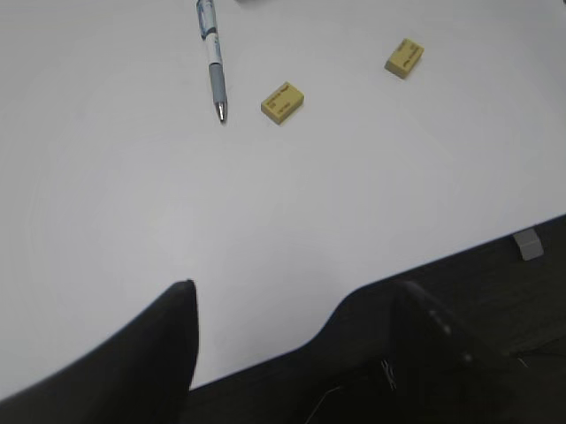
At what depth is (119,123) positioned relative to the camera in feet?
1.173

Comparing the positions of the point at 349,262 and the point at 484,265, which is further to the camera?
the point at 484,265

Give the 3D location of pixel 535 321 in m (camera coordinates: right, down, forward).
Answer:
(0.597, 0.299, 1.038)

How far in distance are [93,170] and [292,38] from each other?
8.25 inches

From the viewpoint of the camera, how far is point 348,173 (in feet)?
1.152

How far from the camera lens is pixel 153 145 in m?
0.351

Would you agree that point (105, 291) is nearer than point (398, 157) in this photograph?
Yes

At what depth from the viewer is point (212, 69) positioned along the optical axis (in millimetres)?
373

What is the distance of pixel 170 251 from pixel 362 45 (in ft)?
0.827

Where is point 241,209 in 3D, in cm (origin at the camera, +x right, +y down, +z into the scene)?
(-3.2, 1.2, 33.4)

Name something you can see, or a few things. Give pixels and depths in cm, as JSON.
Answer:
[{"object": "pen", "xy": [212, 63], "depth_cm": 37.7}]

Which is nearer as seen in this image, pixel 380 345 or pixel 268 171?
pixel 268 171

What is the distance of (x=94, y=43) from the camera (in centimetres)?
38.7

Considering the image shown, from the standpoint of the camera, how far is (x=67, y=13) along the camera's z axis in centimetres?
39.8

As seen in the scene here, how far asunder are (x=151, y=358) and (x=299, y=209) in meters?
0.255

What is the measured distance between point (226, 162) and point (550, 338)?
1.019 m

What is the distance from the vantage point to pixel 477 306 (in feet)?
3.433

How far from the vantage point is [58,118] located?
0.356 meters
